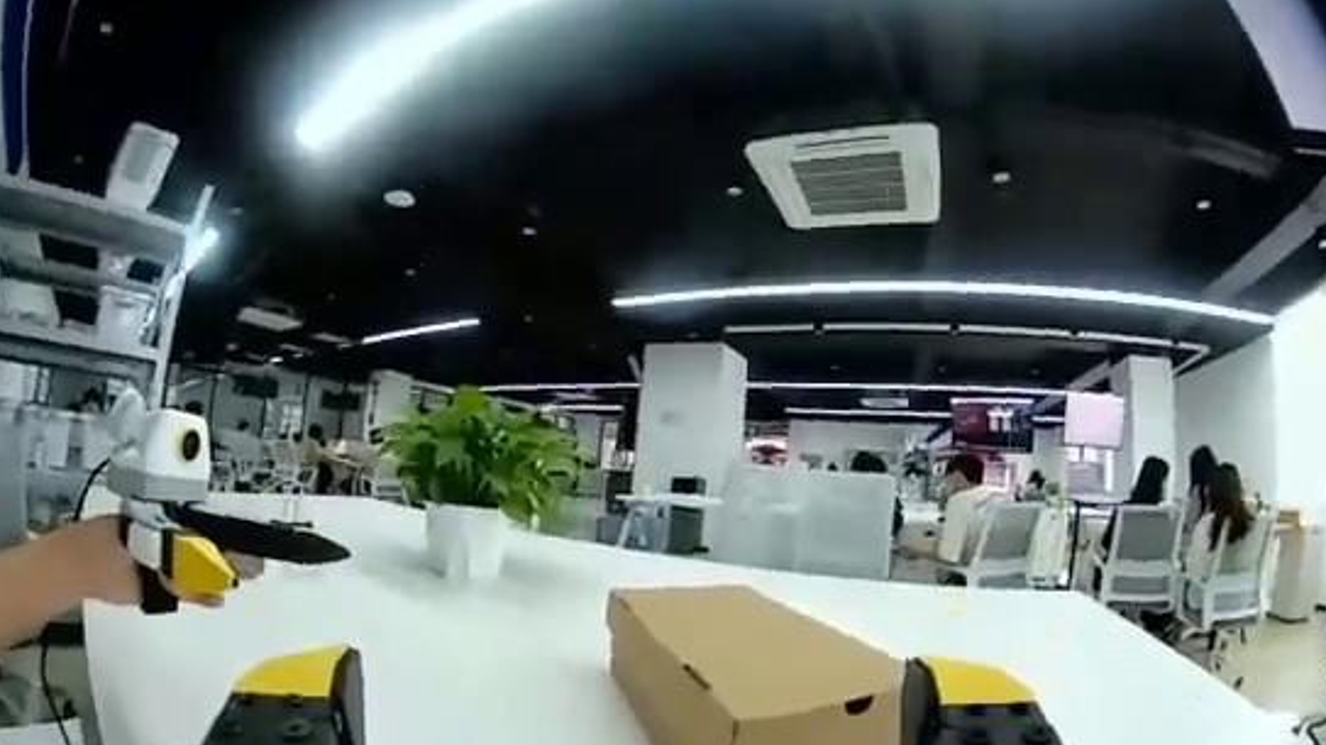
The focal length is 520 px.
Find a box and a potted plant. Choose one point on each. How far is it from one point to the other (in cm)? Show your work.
Box: pixel (768, 709), depth ≈ 23.6 cm
Potted plant: pixel (482, 460), depth ≈ 80.6 cm
Gap in the image plane ≈ 31.2 cm
Depth gap = 80.6 - 23.6 = 57.0 cm
Distance = √(gap in the image plane² + depth gap²) = √(31.2² + 57.0²) = 65.0 cm
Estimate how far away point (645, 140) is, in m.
2.372
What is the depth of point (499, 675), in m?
0.460
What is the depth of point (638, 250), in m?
3.592
